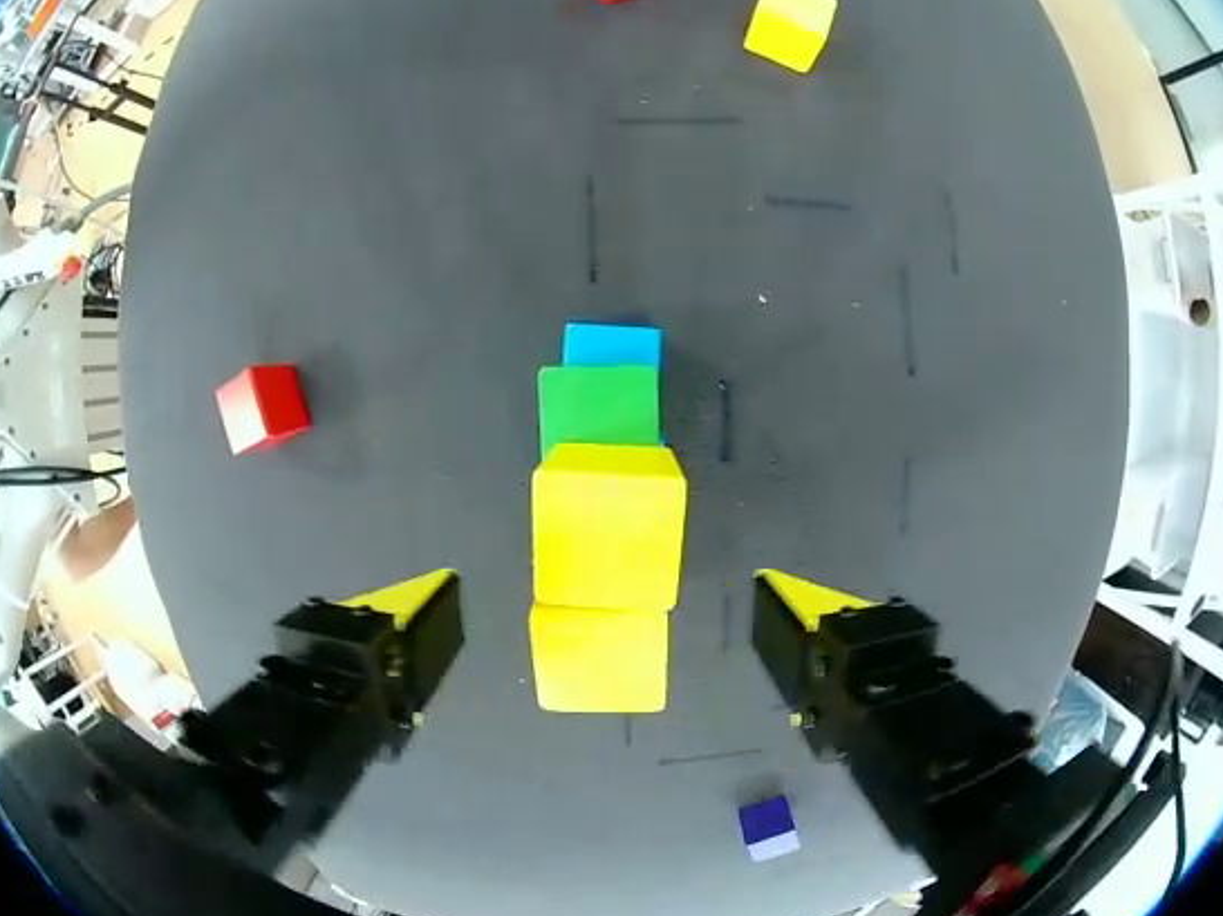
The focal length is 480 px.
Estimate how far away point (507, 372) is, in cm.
17.5
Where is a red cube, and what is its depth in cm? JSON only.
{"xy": [263, 404], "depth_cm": 15.0}
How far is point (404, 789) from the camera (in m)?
0.206
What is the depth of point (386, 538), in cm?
18.4
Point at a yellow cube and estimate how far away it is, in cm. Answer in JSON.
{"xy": [605, 502], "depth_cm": 8.9}
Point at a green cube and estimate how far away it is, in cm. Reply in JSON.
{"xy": [592, 404], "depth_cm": 11.7}
